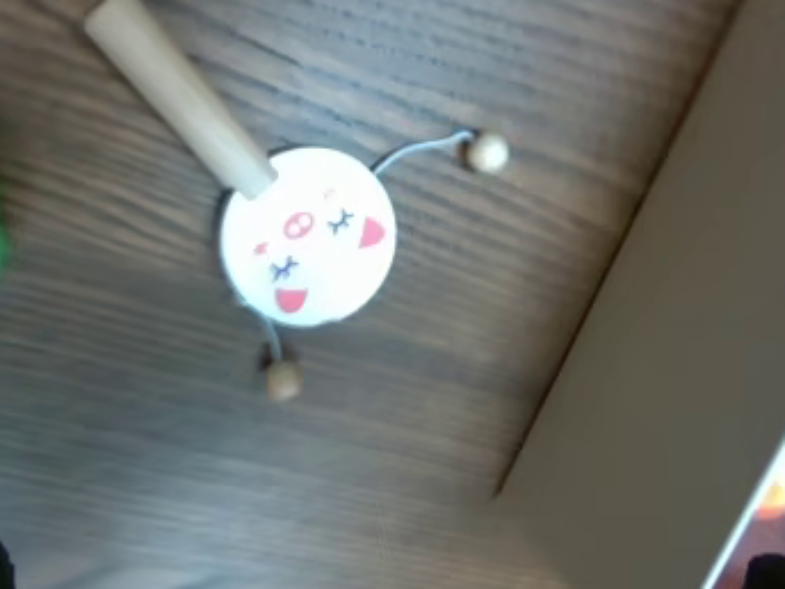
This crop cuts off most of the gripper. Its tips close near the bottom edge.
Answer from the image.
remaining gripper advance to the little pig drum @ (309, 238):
12.2 centimeters
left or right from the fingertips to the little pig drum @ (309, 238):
left
